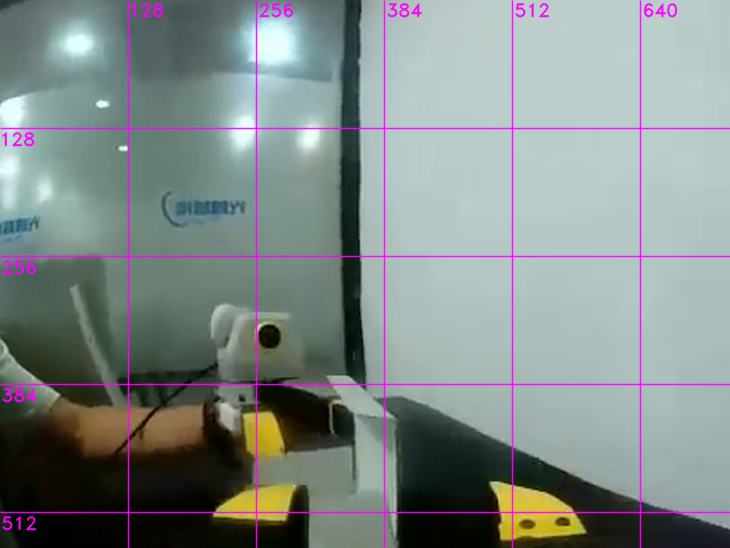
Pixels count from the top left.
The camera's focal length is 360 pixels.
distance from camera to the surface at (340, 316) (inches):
42
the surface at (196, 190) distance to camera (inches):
36
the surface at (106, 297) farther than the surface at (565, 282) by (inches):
14
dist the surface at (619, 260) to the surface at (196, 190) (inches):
38
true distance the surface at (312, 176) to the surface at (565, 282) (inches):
31
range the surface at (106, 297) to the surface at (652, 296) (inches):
45
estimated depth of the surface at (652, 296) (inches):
13
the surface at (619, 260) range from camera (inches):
15
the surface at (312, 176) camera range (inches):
41
